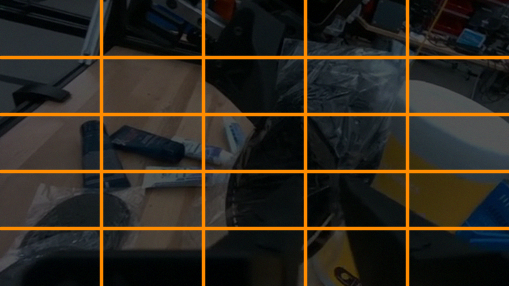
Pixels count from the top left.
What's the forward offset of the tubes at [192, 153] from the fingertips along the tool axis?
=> 10.9 inches.
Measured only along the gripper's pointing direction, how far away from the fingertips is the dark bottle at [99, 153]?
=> 9.0 inches.
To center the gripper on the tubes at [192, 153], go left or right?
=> Left.
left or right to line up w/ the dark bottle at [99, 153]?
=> Left.
